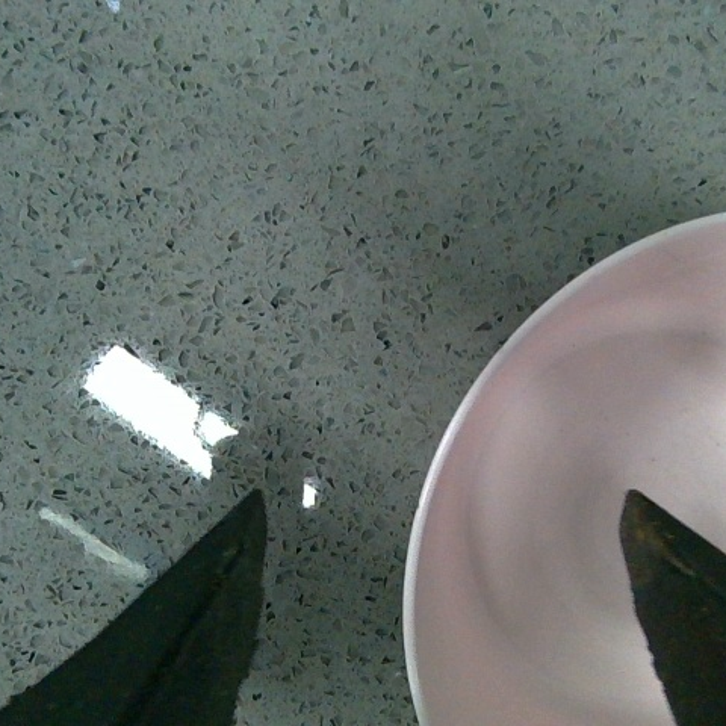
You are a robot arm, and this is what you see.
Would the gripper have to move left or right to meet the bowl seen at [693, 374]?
Right

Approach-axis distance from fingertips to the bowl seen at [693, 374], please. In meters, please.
0.040 m

